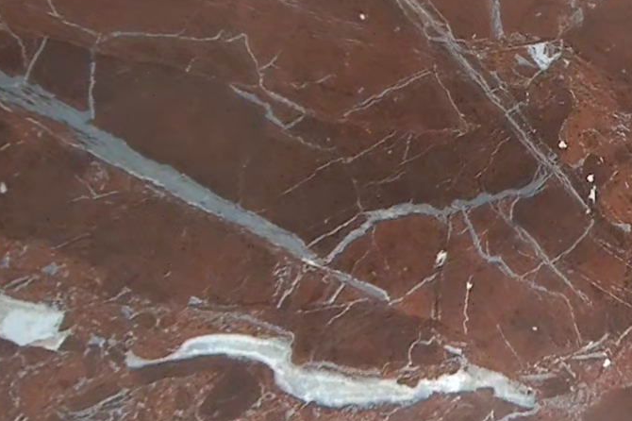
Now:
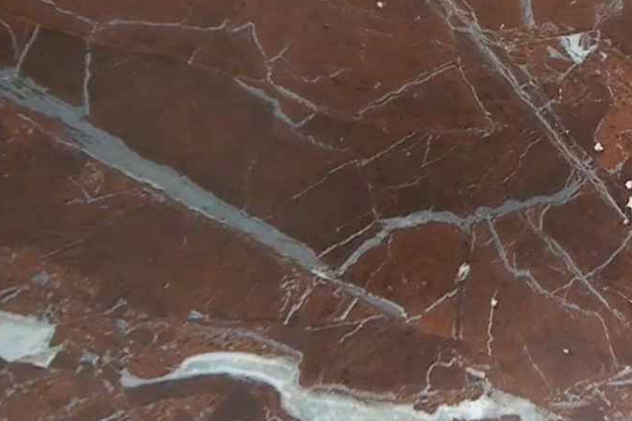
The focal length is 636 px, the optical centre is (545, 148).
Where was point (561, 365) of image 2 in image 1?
[531, 342]
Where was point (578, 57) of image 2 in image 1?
[543, 63]
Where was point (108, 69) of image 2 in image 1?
[112, 76]
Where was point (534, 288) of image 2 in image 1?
[505, 272]
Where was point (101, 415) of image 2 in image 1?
[108, 394]
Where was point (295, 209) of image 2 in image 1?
[286, 203]
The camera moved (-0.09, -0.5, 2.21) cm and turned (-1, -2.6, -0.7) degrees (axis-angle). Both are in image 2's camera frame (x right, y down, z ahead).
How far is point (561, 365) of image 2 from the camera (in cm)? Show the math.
Same point in image 1: (531, 342)
Lens distortion: small, but non-square pixels can throw off triangulation
Depth ≈ 20.0 cm
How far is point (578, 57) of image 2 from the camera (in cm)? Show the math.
Same point in image 1: (543, 63)
Lens distortion: small
With the camera's turn undone = (543, 63) rotated by (1, 2.6, 0.7) degrees = (573, 52)
Parallax in x = 573 - 578 = -5 px, too small to triangulate
Depth ≈ 21.5 cm
